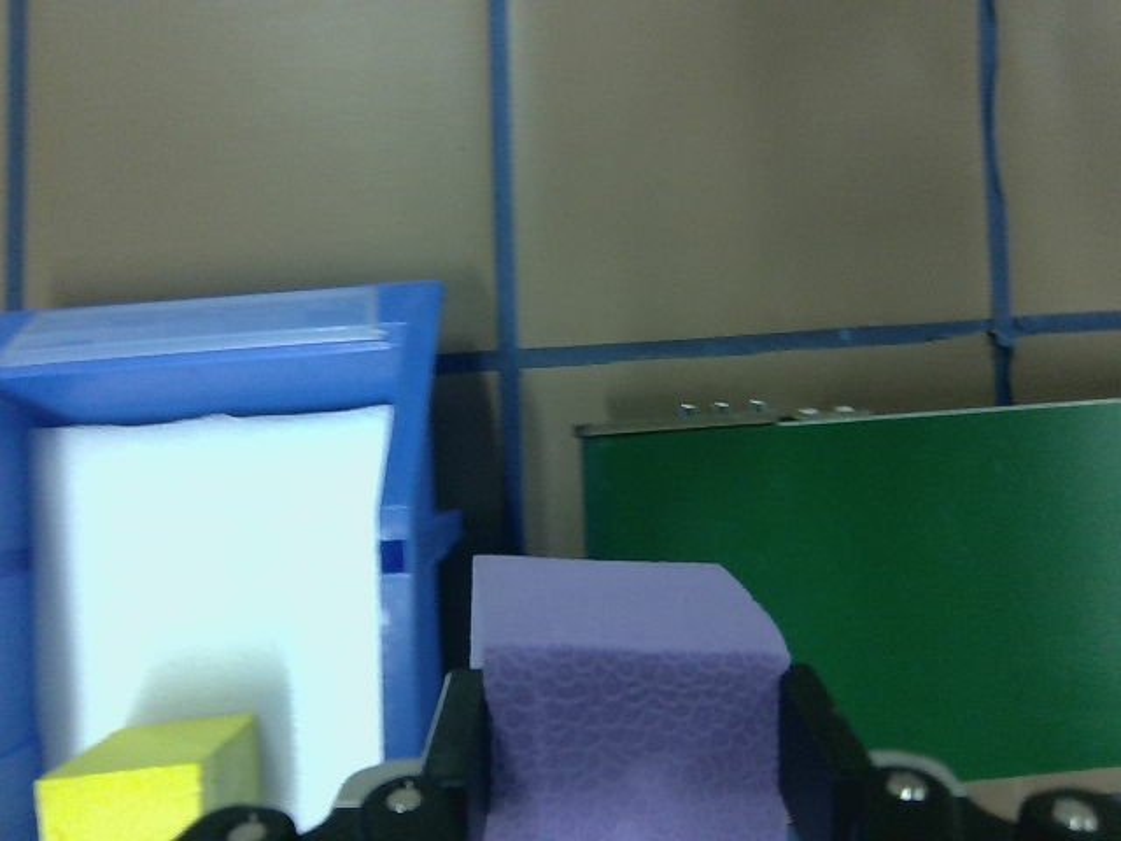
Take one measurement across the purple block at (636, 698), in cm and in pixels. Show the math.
Physical size: about 5.0 cm
Opposite edges: (487, 698), (776, 698)
Apparent size = 776 - 487 = 289 px
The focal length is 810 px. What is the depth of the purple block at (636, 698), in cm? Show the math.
Depth = focal length * physical size / apparent size = 810 * 5.0 / 289 = 14.0 cm
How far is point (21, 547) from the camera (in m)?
0.350
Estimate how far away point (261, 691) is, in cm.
35.1
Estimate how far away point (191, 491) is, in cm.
35.6
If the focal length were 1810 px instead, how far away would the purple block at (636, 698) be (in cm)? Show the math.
Depth = focal length * physical size / apparent size = 1810 * 5.0 / 289 = 31.3 cm
